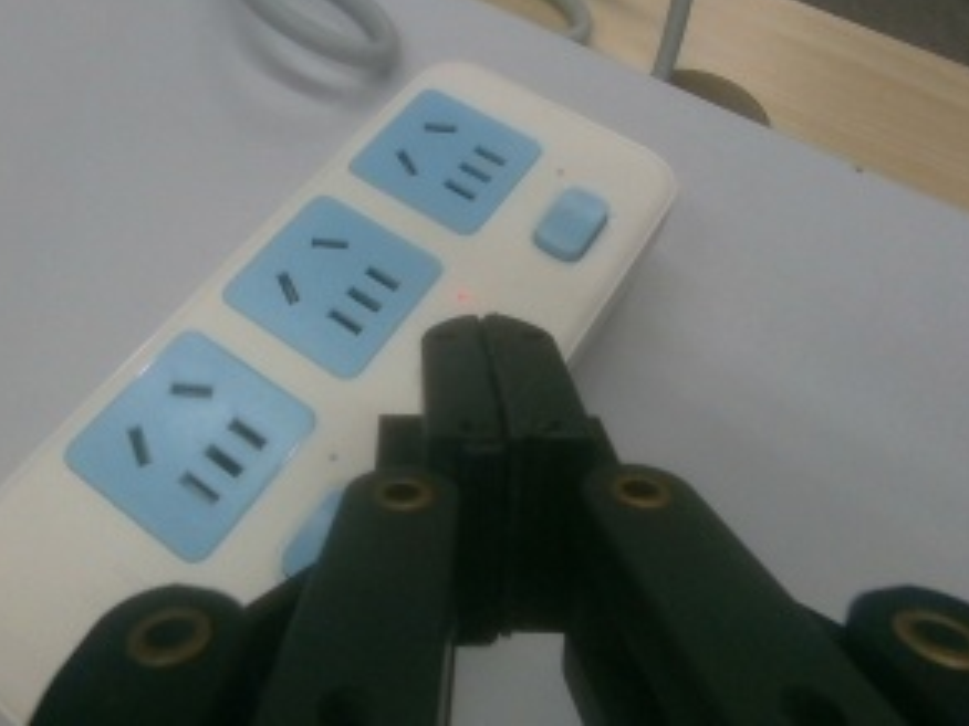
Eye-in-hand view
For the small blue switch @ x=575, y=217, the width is 1 cm.
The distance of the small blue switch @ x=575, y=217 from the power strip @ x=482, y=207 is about 2 cm.
